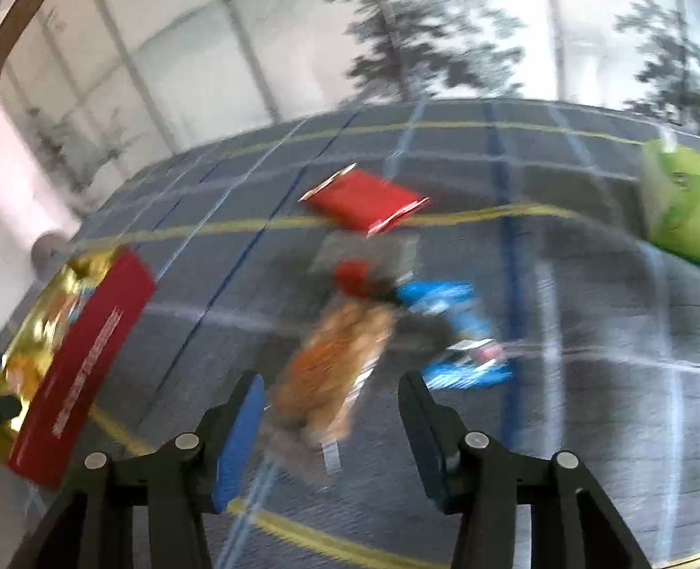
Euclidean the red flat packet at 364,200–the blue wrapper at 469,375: 16cm
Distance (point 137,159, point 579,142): 158cm
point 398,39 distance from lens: 72cm
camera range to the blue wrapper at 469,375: 14cm
